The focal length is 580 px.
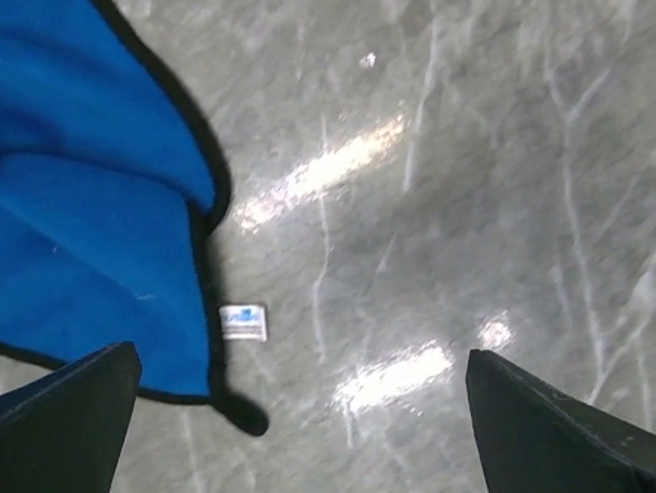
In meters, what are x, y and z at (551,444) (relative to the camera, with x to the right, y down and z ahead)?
(0.036, 0.032, 0.092)

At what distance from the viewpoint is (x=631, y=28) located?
272 millimetres

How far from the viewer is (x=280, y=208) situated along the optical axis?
1.027 ft

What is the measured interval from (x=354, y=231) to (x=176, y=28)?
0.457ft

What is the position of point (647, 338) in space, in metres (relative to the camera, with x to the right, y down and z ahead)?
(0.163, 0.047, 0.292)

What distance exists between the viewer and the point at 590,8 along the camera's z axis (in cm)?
27.4

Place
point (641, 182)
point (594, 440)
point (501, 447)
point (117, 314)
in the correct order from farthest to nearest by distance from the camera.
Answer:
point (117, 314) → point (641, 182) → point (501, 447) → point (594, 440)

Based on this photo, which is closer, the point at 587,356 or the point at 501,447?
the point at 501,447

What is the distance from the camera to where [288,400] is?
0.330m

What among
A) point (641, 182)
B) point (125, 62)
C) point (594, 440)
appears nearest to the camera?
point (594, 440)

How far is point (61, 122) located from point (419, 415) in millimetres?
250

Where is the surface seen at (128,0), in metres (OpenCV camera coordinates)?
(-0.104, -0.127, 0.309)

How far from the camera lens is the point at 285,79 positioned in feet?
0.991

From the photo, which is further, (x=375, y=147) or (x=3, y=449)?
(x=375, y=147)

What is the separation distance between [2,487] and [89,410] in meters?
0.033

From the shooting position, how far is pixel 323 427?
0.330m

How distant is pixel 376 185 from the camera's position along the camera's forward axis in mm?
303

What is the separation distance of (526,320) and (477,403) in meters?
0.178

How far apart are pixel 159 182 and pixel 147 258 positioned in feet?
0.135

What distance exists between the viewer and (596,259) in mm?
291

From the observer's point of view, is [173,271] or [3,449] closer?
[3,449]

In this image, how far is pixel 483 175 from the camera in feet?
0.962

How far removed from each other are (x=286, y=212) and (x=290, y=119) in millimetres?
48
